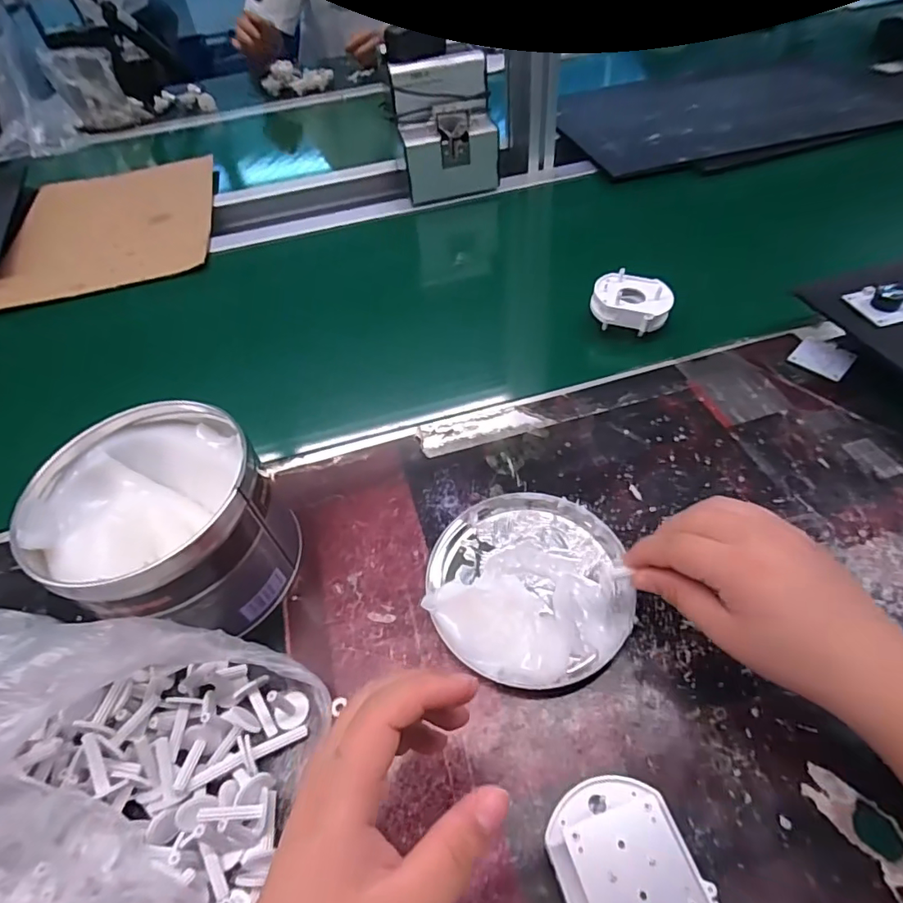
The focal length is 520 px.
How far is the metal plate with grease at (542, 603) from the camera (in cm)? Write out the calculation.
Opposite edges: (421, 601), (637, 599)
Physical span ≈ 13.7 cm
Span in the image = √((637 - 421)² + (601 - 599)²) = 216 px
Distance from the camera = focal length × physical span / span in the image = 520 × 13.7 / 216 = 33.0 cm
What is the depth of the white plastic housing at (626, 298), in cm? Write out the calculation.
Opposite edges: (591, 292), (669, 316)
Physical span ≈ 7.6 cm
Span in the image = √((669 - 591)² + (316 - 292)²) = 82 px
Distance from the camera = focal length × physical span / span in the image = 520 × 7.6 / 82 = 48.2 cm
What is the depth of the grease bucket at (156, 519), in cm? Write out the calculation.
Opposite edges: (9, 524), (300, 526)
Physical span ≈ 18.7 cm
Span in the image = √((300 - 9)² + (526 - 524)²) = 291 px
Distance from the camera = focal length × physical span / span in the image = 520 × 18.7 / 291 = 33.4 cm
